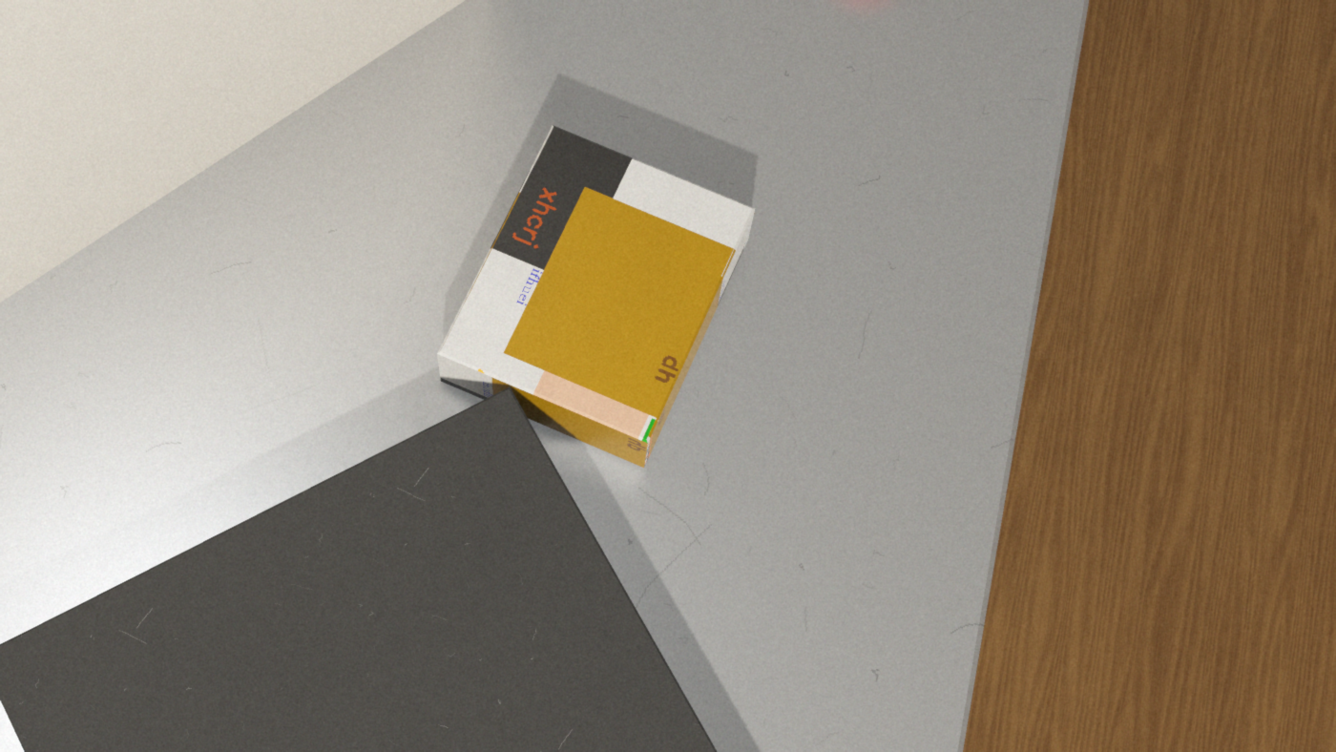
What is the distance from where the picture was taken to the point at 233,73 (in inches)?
27.46

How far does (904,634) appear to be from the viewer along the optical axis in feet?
2.28

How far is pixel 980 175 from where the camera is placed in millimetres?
753

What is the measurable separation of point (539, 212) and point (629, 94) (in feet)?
0.24

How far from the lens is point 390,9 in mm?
734

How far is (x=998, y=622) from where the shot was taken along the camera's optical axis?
5.462 feet

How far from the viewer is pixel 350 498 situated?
0.67 metres

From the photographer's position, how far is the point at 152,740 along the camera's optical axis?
0.64 meters

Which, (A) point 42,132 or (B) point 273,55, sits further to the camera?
(B) point 273,55

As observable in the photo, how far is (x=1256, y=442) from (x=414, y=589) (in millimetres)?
1205

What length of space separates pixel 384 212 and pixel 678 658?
0.19 m

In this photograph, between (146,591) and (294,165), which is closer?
(146,591)

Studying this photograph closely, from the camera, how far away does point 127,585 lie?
0.66 meters

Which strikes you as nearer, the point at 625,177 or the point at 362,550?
the point at 362,550

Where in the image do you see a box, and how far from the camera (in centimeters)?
[596,295], 69.9 centimeters

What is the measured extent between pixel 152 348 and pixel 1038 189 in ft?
1.03

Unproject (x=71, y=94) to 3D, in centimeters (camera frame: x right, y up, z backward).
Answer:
(-18.1, 8.5, -64.3)

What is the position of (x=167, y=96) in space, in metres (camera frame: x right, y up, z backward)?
(-0.161, 0.090, -0.681)
